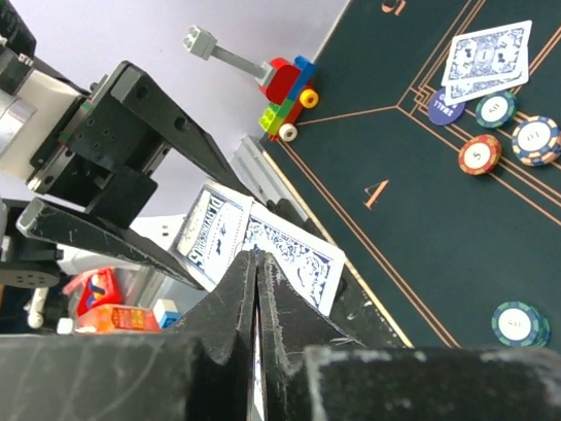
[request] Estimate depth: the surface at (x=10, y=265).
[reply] 489 millimetres.
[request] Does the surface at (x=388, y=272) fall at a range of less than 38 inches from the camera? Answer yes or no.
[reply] Yes.
